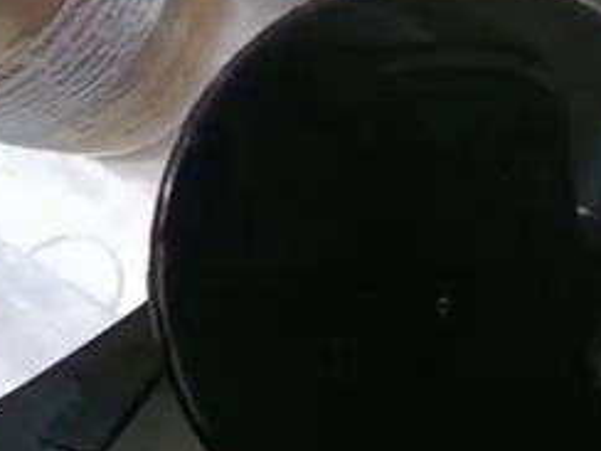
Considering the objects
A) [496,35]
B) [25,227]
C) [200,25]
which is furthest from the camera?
[25,227]

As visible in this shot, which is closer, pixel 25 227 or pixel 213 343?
pixel 213 343

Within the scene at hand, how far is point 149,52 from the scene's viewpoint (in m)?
0.128

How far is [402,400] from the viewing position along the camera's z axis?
71 millimetres

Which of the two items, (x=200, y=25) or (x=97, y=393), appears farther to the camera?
(x=200, y=25)

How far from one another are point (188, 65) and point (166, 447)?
0.096 meters

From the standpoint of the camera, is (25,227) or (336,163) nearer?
(336,163)

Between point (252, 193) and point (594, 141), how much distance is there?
0.030m

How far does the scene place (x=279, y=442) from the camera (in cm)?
7.1

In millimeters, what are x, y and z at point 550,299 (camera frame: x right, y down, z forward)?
(22, 6, 69)

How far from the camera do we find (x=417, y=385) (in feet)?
0.233

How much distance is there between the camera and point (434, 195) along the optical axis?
0.229 ft

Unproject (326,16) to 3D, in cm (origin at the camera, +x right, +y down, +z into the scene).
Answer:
(0.2, -1.9, 7.0)

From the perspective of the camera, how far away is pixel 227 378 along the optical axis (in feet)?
0.231

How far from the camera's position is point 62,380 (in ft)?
0.238

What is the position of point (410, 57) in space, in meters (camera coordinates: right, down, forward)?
(0.010, -0.015, 0.069)

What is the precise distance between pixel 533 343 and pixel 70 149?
0.110 meters

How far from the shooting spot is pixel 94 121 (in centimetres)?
13.6

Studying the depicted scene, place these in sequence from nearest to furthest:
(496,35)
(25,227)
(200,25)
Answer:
(496,35)
(200,25)
(25,227)

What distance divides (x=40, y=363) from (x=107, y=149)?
5.2cm

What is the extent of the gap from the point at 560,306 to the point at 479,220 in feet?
0.033

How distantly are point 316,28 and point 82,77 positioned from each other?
55 mm

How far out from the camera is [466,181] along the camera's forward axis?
0.228ft
